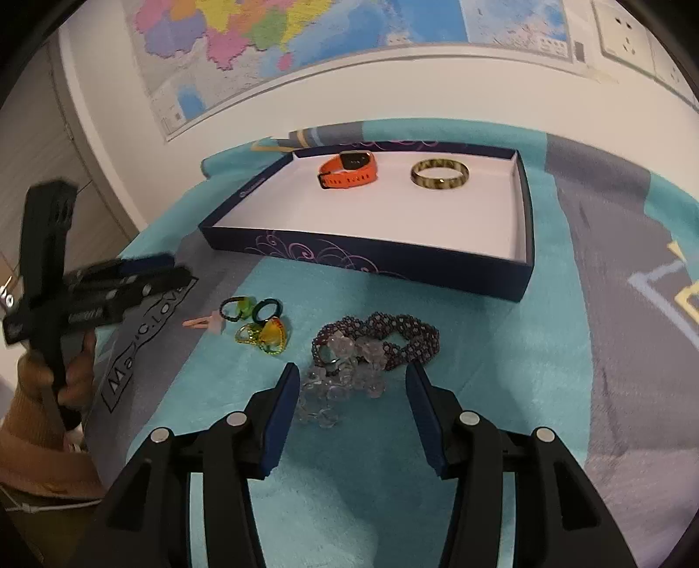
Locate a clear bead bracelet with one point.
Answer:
[337,390]

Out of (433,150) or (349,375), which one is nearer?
(349,375)

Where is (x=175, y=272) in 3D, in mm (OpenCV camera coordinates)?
(-129, -22, 166)

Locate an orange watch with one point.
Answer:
[349,171]

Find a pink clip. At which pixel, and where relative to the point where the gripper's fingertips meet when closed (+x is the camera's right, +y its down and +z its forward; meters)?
[203, 323], offset (-0.116, -0.020, 0.056)

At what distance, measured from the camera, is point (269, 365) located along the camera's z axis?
0.153m

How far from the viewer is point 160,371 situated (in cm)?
16.8

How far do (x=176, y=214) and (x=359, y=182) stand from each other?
360 mm

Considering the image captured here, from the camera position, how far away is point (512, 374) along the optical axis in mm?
114

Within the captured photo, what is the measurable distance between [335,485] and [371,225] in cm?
18.9

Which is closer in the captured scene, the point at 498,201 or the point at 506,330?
the point at 506,330

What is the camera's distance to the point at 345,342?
0.134 metres

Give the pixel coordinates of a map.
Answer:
[306,26]

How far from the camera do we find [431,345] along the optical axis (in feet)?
0.425

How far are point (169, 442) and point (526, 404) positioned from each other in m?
0.145

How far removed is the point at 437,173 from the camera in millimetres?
253

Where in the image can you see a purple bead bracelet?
(393, 334)

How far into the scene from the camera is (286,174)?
0.334 m

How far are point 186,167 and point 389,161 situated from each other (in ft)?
2.126

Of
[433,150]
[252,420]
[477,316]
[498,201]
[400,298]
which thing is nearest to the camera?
[252,420]

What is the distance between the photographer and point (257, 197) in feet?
0.981

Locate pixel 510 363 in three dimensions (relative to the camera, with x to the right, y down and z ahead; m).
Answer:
(0.082, 0.032, 0.118)

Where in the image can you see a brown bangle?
(440,174)
